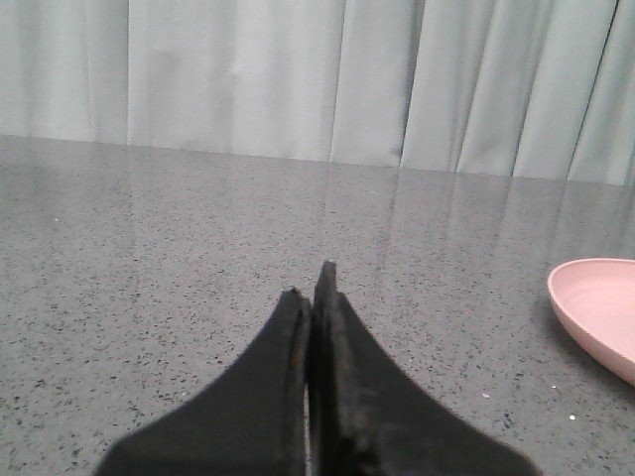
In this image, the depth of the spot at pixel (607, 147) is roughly 31.7in.
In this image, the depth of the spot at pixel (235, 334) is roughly 11.7in.
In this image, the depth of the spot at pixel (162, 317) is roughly 12.1in.
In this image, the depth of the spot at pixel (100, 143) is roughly 29.7in.
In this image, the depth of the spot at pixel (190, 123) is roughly 29.5in.
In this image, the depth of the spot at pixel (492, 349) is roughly 12.1in.
